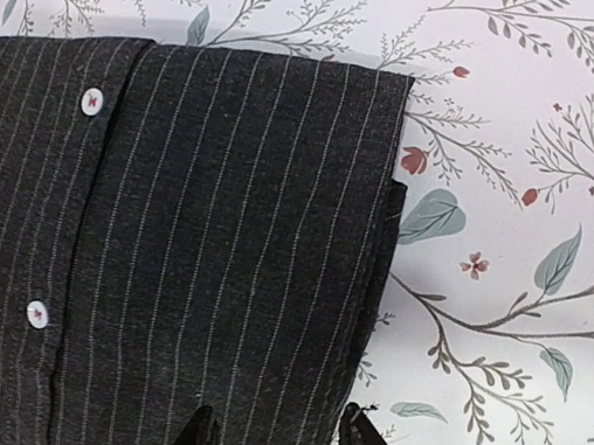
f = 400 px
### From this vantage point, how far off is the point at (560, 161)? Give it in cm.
Close to 14.6 centimeters.

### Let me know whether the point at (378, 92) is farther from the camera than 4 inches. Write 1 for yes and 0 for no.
1

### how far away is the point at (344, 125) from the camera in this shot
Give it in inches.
About 6.0 inches from the camera.

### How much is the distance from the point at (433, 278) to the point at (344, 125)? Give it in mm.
Roughly 70 millimeters.

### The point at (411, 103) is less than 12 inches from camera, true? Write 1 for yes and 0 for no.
1

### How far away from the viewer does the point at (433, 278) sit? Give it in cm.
Depth: 15.2 centimeters.

